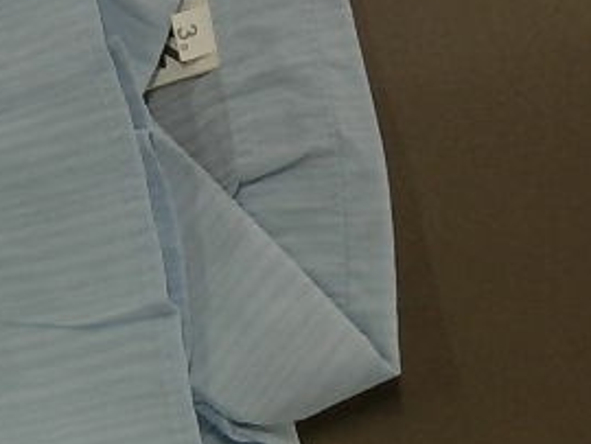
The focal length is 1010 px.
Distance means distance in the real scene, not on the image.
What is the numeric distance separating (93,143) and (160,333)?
0.203 ft

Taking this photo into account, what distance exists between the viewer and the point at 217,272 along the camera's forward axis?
0.297 meters

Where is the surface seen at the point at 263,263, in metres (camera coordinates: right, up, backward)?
(-0.009, -0.012, -0.295)

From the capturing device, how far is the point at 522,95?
0.953 feet

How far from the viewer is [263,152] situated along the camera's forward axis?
0.298m

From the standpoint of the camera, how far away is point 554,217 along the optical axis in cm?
28.6

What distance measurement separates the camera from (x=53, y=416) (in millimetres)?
303

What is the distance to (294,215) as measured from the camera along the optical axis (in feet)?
0.971

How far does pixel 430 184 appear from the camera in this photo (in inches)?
11.52

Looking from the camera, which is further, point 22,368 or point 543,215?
point 22,368

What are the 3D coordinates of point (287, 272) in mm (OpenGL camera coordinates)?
(-2, -15, -294)

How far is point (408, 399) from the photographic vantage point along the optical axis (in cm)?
28.9

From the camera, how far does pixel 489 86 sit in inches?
11.51

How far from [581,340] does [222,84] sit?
12.3cm

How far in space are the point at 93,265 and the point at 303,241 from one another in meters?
0.065

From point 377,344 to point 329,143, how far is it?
0.193 feet

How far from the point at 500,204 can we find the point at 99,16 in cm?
13.2

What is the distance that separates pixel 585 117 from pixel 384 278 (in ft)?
0.227

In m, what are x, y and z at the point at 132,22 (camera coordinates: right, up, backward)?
(-0.050, 0.062, -0.310)
